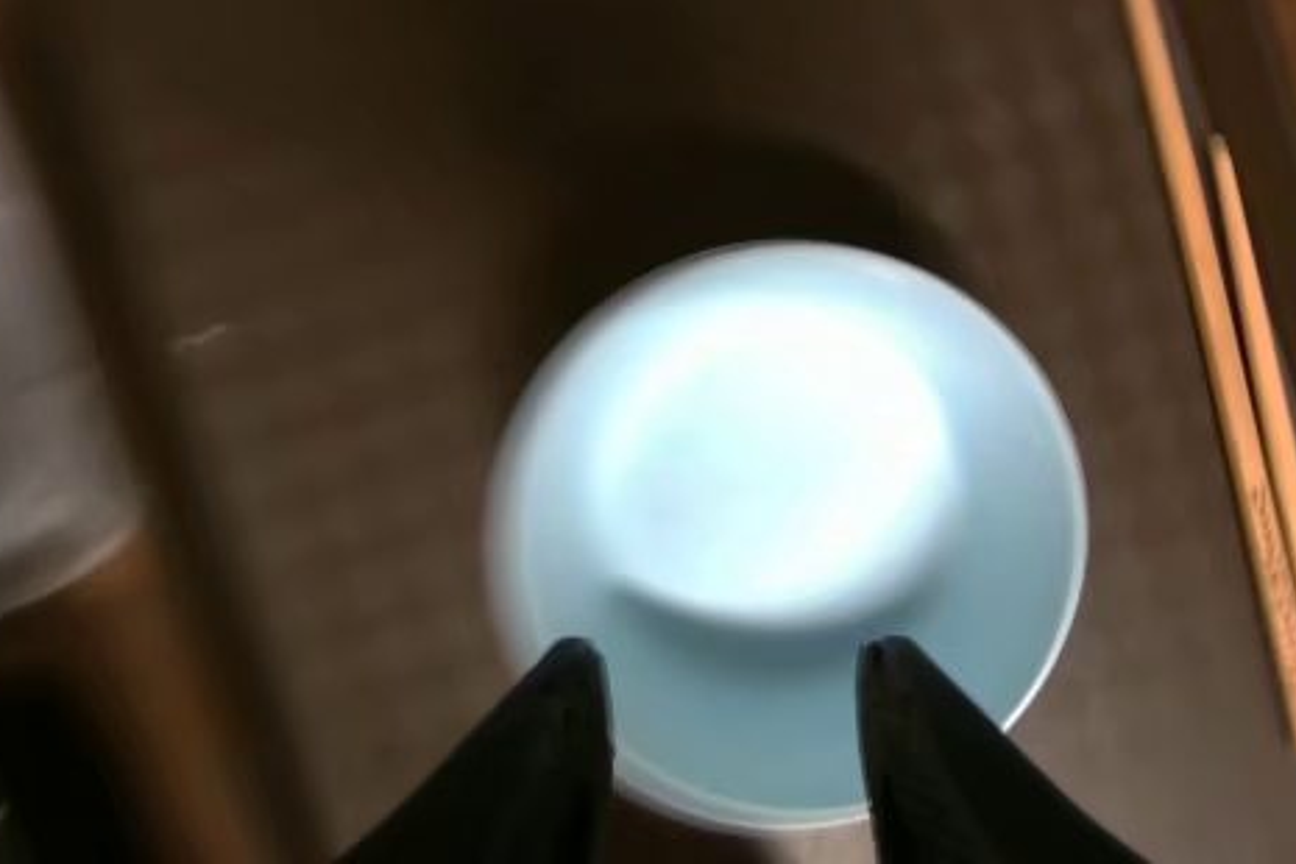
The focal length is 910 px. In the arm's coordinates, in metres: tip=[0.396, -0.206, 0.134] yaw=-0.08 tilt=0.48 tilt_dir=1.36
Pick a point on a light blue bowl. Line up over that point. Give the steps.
Light blue bowl: at (784, 517)
Going straight down, the gripper lands at: (685, 509)
Offset right in the image ~ 0.025 m
Offset up in the image ~ -0.001 m
Image right, in the arm's axes = (cos(yaw), sin(yaw)) = (cos(-0.08), sin(-0.08)) = (0.997, -0.080)
Image up, in the arm's axes = (-sin(yaw), cos(yaw)) = (0.080, 0.997)
Move = offset right * image right + offset up * image up = 0.025 * (0.997, -0.080) + (-0.001) * (0.080, 0.997) = (0.025, -0.003) m
Goal = tip + move = (0.396, -0.206) + (0.025, -0.003) = (0.421, -0.209) m
Distance to move = sqrt(0.025**2 + (-0.003)**2) = 0.025 m
Lined up before moving (within 0.02 m)? 0.025 >= 0.02, so no
